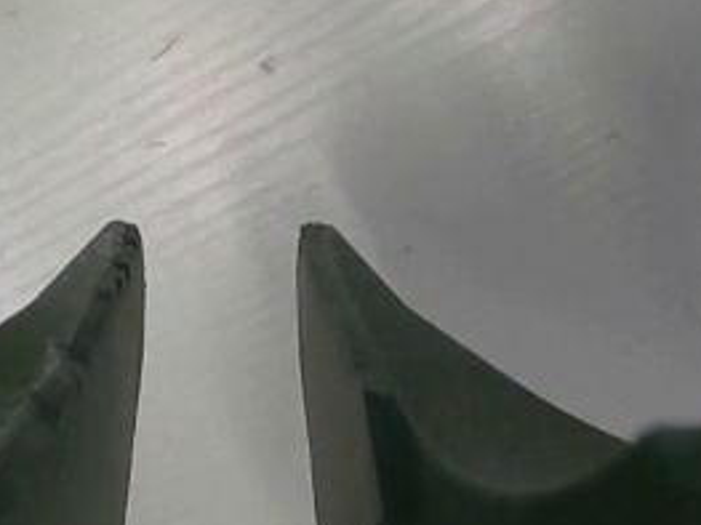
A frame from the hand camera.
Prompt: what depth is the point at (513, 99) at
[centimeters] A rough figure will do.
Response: 18 centimeters.

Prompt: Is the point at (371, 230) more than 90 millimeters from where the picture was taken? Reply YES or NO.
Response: YES.

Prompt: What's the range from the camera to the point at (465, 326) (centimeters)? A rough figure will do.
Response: 20 centimeters.

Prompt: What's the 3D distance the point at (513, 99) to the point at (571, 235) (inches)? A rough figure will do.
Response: 1 inch.

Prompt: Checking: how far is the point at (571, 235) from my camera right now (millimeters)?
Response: 187 millimeters.

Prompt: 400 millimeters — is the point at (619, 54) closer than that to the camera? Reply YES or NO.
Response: YES.

